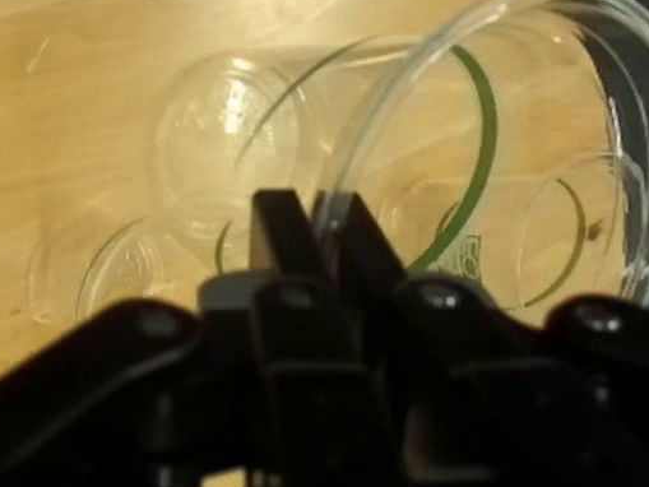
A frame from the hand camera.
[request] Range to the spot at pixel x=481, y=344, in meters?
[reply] Approx. 0.119 meters.
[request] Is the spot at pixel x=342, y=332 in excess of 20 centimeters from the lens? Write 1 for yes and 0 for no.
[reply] 0
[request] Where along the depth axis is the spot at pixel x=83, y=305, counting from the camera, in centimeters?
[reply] Approx. 39.9 centimeters.
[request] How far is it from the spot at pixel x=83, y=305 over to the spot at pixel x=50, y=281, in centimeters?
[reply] Approx. 1.9 centimeters.
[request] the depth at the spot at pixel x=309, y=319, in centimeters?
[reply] Approx. 12.4 centimeters.
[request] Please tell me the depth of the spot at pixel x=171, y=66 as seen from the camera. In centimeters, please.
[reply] Approx. 41.3 centimeters.
